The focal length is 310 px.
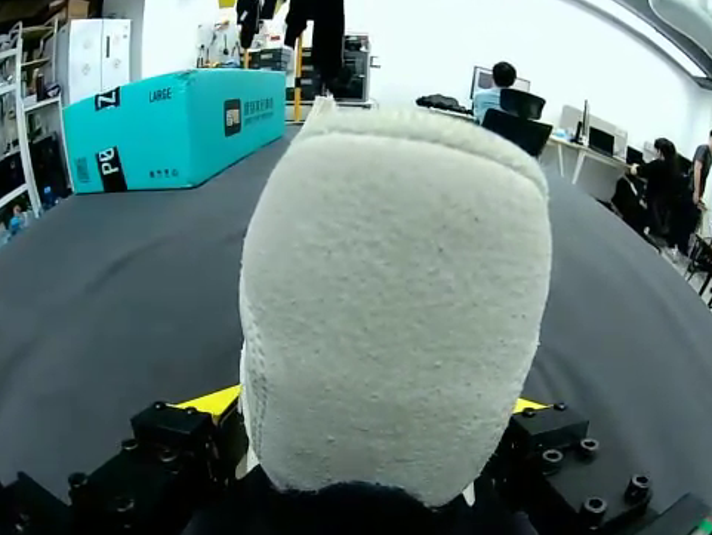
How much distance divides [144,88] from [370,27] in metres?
2.921

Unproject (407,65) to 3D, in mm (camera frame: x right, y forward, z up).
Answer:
(487, 2525, 1934)

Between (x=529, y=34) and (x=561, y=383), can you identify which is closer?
(x=561, y=383)

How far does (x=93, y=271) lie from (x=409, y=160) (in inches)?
10.89

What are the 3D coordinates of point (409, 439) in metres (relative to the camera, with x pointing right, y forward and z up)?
(0.011, 0.055, -0.034)

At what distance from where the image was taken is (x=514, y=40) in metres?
2.236

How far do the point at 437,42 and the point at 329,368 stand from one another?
10.721ft

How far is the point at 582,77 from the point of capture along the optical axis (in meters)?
2.282

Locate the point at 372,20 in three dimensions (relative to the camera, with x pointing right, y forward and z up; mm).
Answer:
(141, 2279, 2343)

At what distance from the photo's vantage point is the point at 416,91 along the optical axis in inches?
105.06

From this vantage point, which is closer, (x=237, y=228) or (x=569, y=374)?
(x=569, y=374)

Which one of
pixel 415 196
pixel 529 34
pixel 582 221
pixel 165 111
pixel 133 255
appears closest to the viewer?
pixel 415 196

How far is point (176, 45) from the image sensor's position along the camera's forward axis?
233.9 cm

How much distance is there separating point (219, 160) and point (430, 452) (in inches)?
17.97

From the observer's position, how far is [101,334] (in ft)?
0.476

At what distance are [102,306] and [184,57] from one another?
372.8 centimetres

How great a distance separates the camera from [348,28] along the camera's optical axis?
2.333 m

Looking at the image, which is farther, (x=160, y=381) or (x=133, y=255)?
(x=133, y=255)

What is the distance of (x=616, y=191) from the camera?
8.502ft

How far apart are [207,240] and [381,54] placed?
9.895 feet

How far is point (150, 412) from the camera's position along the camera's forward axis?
66 millimetres

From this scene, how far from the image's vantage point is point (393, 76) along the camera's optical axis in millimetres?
2593

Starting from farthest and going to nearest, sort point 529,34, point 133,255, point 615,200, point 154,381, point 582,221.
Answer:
point 615,200
point 529,34
point 582,221
point 133,255
point 154,381
